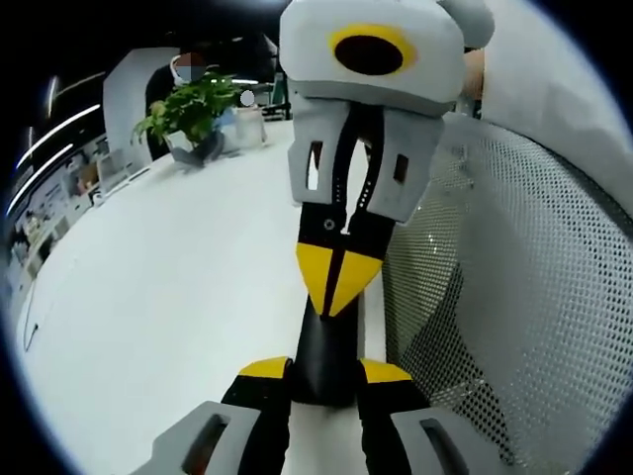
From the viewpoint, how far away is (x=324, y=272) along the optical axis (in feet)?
0.38

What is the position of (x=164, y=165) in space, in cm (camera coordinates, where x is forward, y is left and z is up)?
(60.8, 67.6, 37.3)

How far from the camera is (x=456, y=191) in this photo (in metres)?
0.17

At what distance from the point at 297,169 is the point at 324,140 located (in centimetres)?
2.2

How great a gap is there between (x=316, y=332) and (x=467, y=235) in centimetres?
14.7

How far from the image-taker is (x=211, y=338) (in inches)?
5.33

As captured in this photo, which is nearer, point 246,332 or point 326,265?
point 326,265

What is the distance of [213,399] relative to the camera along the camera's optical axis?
101 millimetres

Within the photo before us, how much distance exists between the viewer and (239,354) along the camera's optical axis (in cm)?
12.9

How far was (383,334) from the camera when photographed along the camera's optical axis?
14.1 cm

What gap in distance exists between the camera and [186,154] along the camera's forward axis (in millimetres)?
415

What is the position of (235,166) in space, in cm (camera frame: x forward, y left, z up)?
(43.7, 22.3, 21.5)

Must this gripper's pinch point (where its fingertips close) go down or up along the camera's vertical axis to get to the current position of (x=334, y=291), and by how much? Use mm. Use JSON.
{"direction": "up", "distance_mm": 29}

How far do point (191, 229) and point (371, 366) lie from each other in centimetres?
27.6

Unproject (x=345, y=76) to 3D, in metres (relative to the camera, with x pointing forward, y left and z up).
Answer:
(0.062, -0.007, 0.074)

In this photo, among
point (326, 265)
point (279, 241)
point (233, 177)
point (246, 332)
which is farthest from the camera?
point (233, 177)

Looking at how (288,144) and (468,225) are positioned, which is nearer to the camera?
(468,225)

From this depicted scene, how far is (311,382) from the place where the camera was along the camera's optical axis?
95 millimetres

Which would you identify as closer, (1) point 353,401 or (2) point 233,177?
(1) point 353,401

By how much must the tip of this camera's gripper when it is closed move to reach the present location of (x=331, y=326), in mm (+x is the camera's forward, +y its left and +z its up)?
(1, -5, 7)

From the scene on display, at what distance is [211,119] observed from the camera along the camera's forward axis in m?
0.45

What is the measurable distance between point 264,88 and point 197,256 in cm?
705.3

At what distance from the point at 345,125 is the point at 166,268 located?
0.765 feet

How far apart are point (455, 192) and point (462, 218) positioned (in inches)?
1.15

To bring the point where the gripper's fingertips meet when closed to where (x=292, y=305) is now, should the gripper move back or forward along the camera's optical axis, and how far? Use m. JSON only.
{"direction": "forward", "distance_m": 0.038}

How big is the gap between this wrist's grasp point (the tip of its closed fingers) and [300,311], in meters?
0.04

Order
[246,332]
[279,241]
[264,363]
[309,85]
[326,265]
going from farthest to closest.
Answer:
1. [279,241]
2. [246,332]
3. [326,265]
4. [264,363]
5. [309,85]
